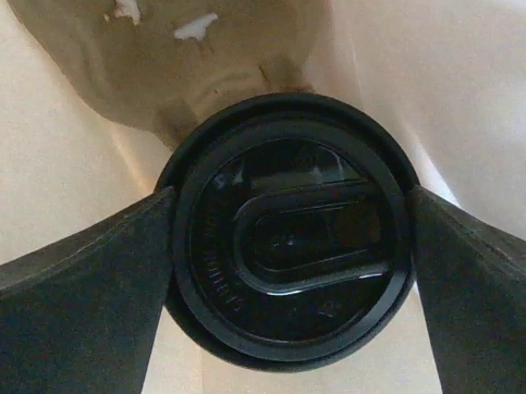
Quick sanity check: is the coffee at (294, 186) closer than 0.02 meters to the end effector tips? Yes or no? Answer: Yes
